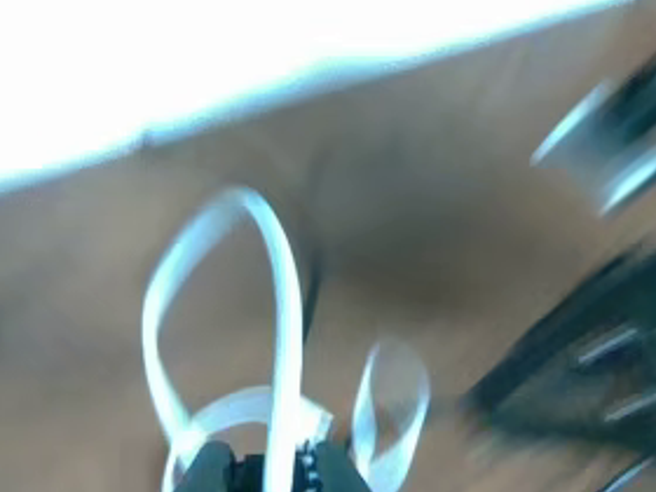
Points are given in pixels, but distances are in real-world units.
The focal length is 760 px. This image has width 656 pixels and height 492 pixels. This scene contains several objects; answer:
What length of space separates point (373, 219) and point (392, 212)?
0.65 inches

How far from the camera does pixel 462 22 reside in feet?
2.232

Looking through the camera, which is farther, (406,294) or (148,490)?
(406,294)

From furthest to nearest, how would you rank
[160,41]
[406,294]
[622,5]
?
[622,5]
[406,294]
[160,41]

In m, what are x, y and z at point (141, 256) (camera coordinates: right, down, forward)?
(-0.112, 0.006, 0.450)

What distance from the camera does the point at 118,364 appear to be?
40.9 centimetres

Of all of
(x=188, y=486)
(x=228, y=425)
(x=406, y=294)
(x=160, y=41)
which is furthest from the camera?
(x=406, y=294)

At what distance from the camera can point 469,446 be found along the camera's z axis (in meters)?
0.458

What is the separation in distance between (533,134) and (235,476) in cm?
59.5

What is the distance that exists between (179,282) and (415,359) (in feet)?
0.501

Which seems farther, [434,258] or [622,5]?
[622,5]

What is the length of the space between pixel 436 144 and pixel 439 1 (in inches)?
4.98

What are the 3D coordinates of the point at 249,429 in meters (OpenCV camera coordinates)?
(-0.044, 0.099, 0.415)

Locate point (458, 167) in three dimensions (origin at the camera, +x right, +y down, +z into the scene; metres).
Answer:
(0.097, -0.060, 0.588)

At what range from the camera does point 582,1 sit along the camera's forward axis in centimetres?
78.7

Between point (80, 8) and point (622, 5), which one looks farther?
point (622, 5)

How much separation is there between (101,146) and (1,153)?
63mm

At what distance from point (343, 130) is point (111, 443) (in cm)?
28.7

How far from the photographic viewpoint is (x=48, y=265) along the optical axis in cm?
42.5

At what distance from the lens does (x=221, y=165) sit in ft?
1.667

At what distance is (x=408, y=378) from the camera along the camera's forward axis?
46.9 cm

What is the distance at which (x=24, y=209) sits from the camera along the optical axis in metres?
0.438

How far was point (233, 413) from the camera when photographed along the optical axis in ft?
1.368
